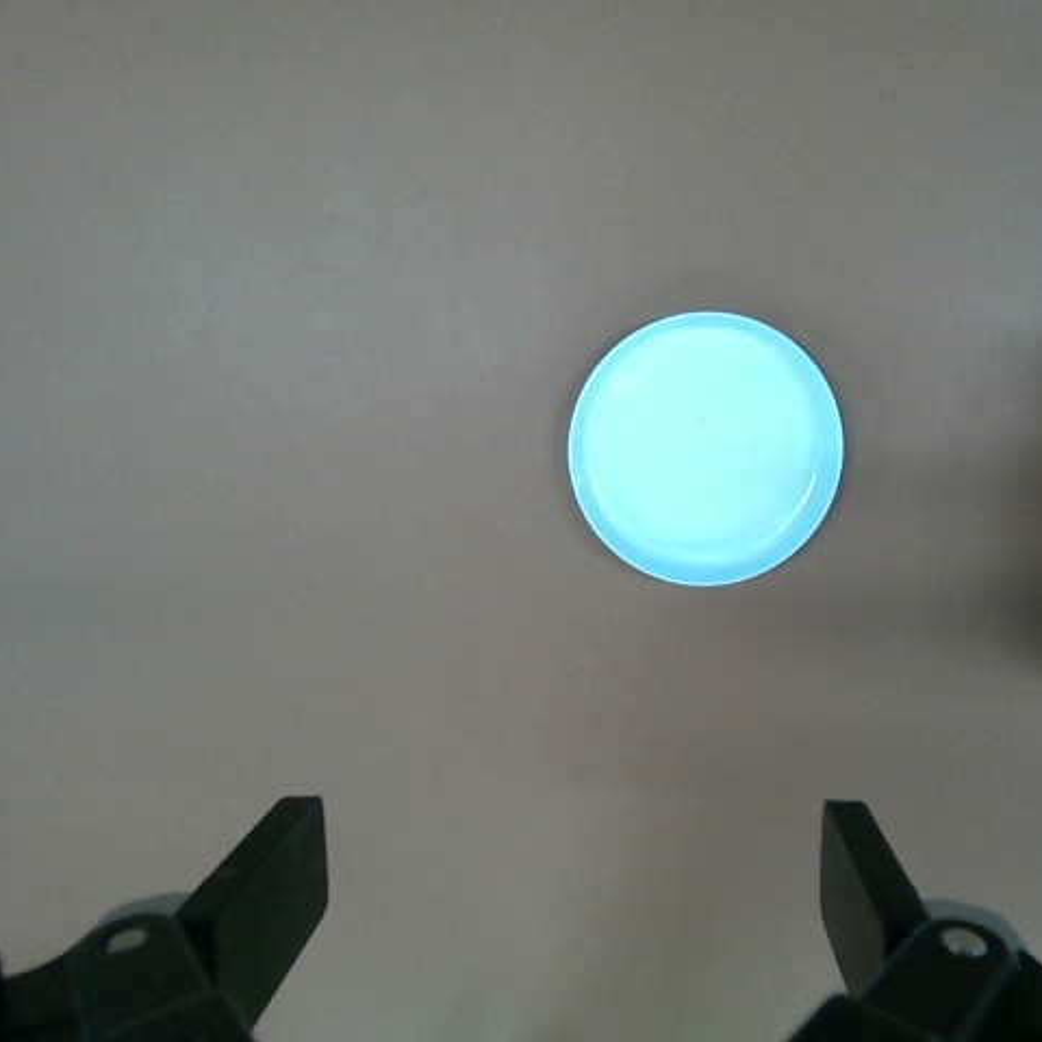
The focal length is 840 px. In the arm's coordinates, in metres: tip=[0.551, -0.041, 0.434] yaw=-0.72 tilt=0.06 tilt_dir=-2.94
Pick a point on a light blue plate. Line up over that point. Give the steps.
Light blue plate: pixel (708, 439)
Spot straight below the gripper: (633, 534)
Gap right in the picture ≈ 0.053 m
Gap up in the picture ≈ 0.067 m
Picture right, in the arm's axes = (cos(yaw), sin(yaw)) = (cos(-0.72), sin(-0.72)) = (0.752, -0.659)
Picture up, in the arm's axes = (-sin(yaw), cos(yaw)) = (0.659, 0.752)
Move = gap right × picture right + gap up × picture up = 0.053 × (0.752, -0.659) + 0.067 × (0.659, 0.752) = (0.084, 0.015) m
Target = tip + move = (0.551, -0.041) + (0.084, 0.015) = (0.635, -0.026) m
Length of the move = √(0.084² + 0.015²) = 0.085 m
Lined up to begin with (within 0.02 m)? 0.085 ≥ 0.02, so no
